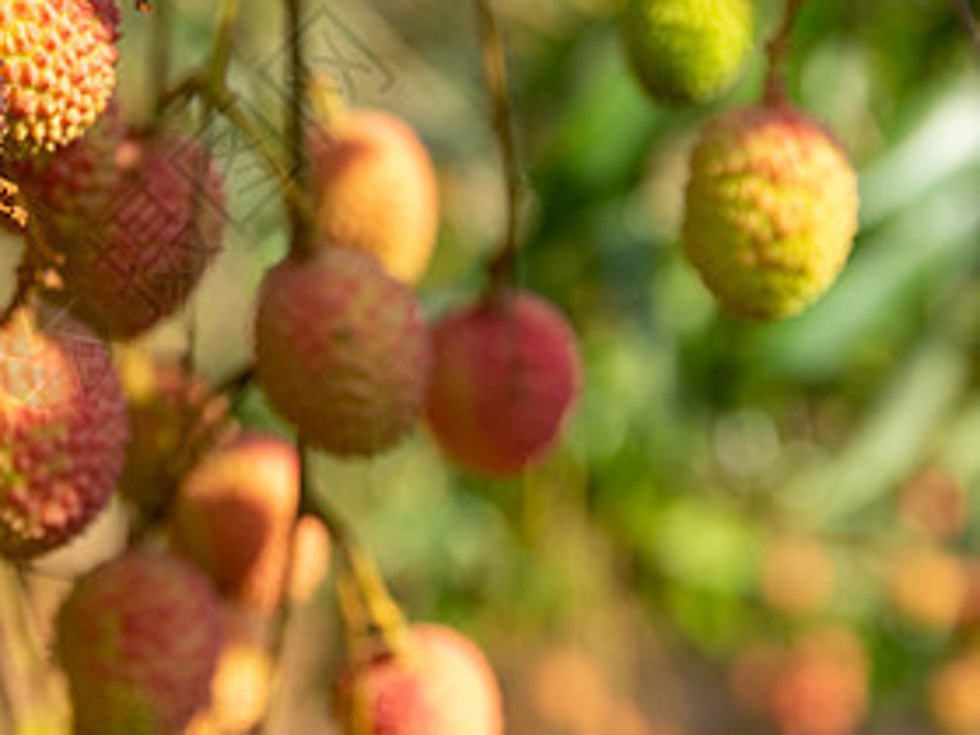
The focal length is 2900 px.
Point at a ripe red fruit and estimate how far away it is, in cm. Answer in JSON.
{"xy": [502, 383], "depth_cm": 52.4}
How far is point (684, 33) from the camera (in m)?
0.482
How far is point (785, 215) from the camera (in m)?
0.467
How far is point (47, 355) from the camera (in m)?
0.420
